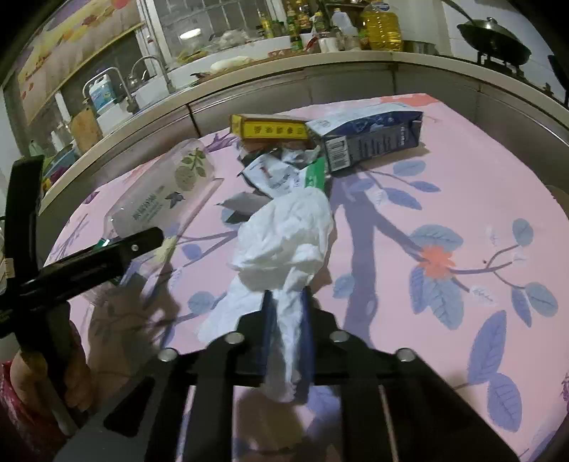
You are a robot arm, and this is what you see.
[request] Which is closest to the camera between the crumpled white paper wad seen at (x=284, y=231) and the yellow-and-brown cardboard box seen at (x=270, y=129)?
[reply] the crumpled white paper wad
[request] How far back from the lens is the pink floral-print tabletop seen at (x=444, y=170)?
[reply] 17.0 cm
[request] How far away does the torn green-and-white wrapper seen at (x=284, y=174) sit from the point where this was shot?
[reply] 18.7 cm
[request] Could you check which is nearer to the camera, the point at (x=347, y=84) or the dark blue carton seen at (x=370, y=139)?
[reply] the dark blue carton seen at (x=370, y=139)
